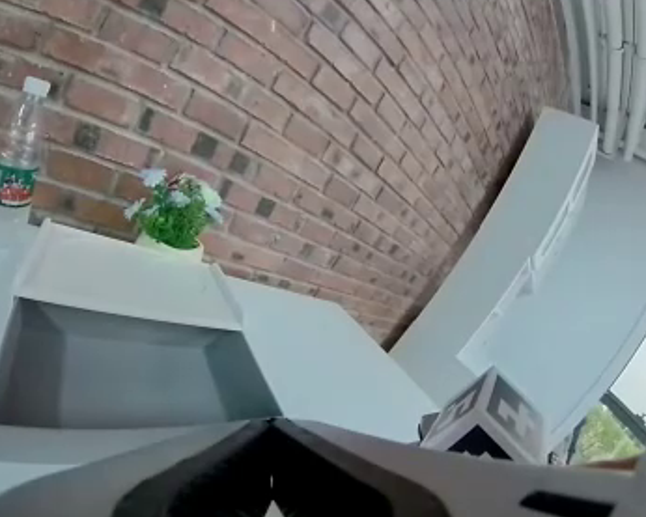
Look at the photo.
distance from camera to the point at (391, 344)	144 centimetres
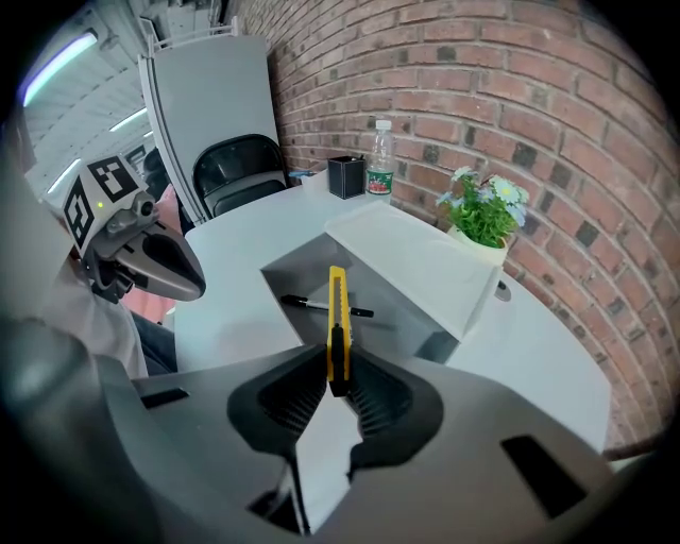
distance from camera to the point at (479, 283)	16 centimetres
